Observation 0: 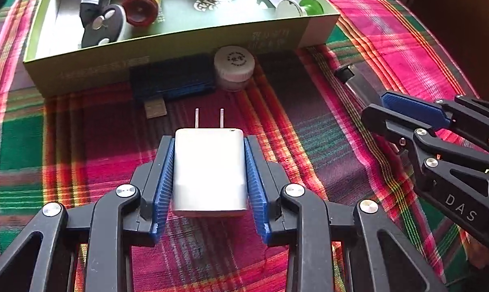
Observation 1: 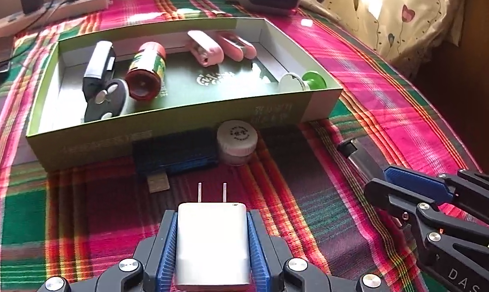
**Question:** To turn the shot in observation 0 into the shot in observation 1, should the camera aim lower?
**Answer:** no

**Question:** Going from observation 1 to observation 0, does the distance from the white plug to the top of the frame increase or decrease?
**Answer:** decrease

